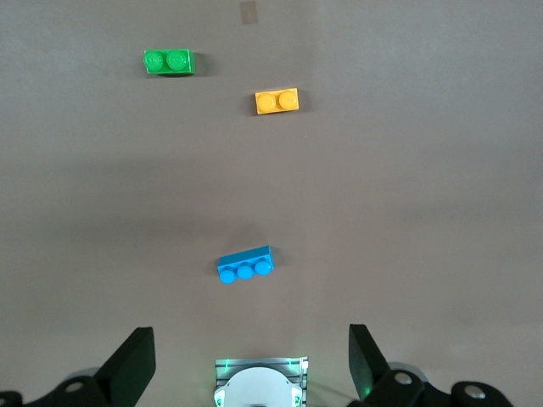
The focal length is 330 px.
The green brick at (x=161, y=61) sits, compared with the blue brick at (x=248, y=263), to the left in the photo.
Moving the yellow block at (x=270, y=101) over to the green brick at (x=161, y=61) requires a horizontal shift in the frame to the left.
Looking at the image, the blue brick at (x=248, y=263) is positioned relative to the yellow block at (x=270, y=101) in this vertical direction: down.
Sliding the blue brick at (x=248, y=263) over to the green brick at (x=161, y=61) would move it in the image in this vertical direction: up.
